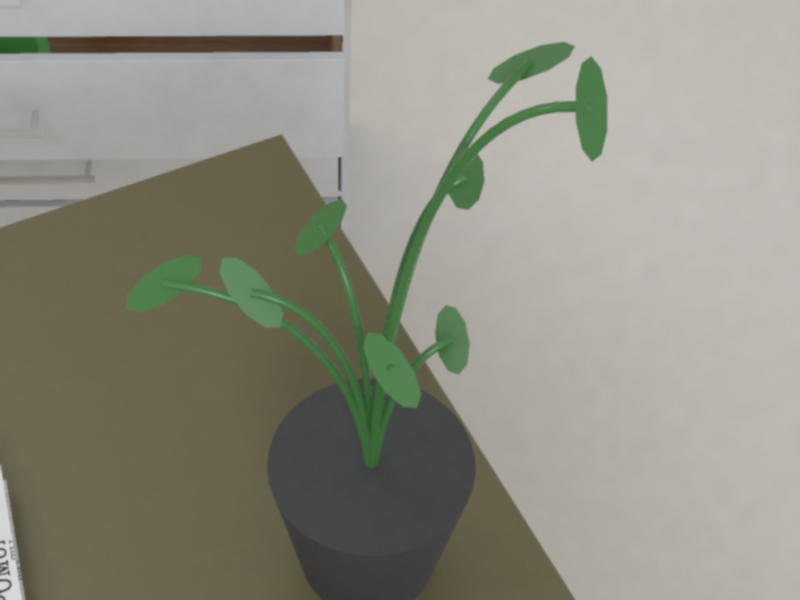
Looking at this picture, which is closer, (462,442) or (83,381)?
(462,442)

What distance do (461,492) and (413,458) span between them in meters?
0.030

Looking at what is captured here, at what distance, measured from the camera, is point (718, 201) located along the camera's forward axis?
2.252 m

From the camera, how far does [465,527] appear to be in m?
0.837

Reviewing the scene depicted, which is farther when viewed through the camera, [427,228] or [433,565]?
[433,565]

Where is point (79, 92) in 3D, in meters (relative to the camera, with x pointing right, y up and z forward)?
(-0.319, 0.207, 1.546)

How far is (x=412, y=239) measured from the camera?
627mm

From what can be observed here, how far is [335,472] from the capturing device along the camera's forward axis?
2.458 ft

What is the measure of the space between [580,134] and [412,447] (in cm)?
26.4

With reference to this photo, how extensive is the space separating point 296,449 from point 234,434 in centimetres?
12.0

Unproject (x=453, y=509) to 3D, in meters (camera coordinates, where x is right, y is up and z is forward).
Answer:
(0.025, -0.100, 0.739)

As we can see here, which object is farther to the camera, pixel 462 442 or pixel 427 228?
pixel 462 442

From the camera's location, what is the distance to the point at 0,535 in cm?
79.9

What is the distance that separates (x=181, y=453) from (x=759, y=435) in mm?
1286

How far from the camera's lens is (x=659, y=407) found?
202.4 cm

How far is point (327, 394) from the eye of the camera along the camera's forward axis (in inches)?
30.60

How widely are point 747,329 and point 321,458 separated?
57.00 inches

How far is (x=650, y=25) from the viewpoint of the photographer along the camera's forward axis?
248.2 centimetres

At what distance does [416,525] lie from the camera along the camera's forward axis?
0.733 meters

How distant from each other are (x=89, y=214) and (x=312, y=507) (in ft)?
1.027

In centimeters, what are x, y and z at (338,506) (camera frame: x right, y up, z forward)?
(-2.9, -9.8, 73.8)

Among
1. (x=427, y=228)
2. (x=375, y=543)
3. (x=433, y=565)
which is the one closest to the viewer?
(x=427, y=228)

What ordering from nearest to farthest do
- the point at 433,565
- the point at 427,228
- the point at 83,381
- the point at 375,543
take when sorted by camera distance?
the point at 427,228 → the point at 375,543 → the point at 433,565 → the point at 83,381
